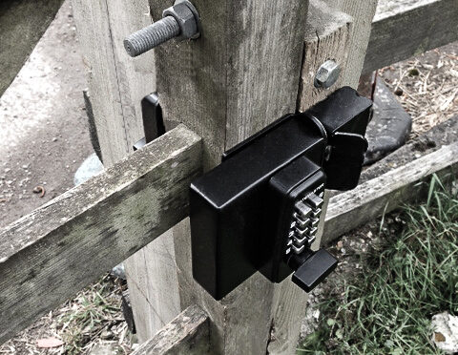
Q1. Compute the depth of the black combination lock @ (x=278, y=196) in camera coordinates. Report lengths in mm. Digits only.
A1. 773

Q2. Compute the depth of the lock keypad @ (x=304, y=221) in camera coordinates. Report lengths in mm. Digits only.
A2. 806

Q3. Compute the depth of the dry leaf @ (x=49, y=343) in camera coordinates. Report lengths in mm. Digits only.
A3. 1761

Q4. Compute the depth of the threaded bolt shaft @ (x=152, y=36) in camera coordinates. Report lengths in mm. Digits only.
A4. 711

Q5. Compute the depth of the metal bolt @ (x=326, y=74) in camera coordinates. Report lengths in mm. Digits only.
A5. 812

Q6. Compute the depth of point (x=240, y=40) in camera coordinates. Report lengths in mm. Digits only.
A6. 707

